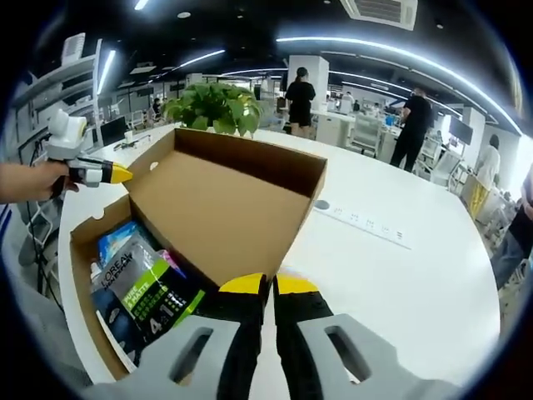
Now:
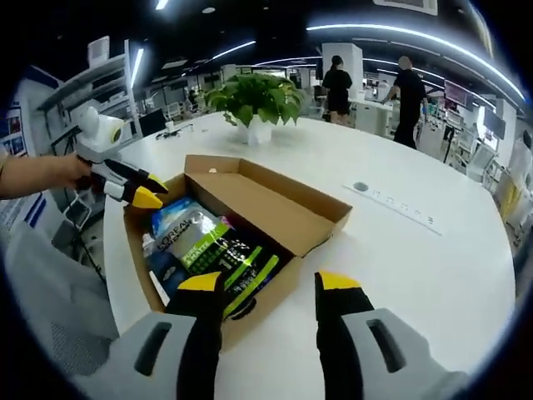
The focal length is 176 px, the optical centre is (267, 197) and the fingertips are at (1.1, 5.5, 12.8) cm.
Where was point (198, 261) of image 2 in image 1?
[139, 305]
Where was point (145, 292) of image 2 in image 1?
[92, 336]
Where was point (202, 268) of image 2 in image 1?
[144, 313]
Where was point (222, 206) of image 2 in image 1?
[163, 238]
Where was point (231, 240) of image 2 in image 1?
[170, 282]
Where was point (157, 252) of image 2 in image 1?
[101, 289]
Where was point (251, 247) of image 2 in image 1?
[193, 292]
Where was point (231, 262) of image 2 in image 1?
[172, 308]
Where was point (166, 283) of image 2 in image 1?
[113, 326]
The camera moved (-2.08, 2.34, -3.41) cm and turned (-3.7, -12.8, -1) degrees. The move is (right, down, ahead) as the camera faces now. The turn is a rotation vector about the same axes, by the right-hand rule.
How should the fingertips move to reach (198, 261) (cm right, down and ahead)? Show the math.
In image 1: (139, 305)
Lens distortion: too large to triangulate
Depth by eye ≈ 18.3 cm
Right of the camera ≈ -7.9 cm
Down from the camera ≈ 7.4 cm
Offset = (right, down, depth) - fingertips = (-7.9, 7.4, 18.3) - (1.1, 5.5, 12.8) = (-9.0, 1.9, 5.5) cm
Between the fingers? no
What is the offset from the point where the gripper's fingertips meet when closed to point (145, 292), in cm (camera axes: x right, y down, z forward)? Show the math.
In image 1: (92, 336)
Lens distortion: too large to triangulate
Depth by eye ≈ 13.6 cm
Right of the camera ≈ -13.2 cm
Down from the camera ≈ 10.3 cm
Offset = (right, down, depth) - fingertips = (-13.2, 10.3, 13.6) - (1.1, 5.5, 12.8) = (-14.3, 4.8, 0.8) cm
Between the fingers? no
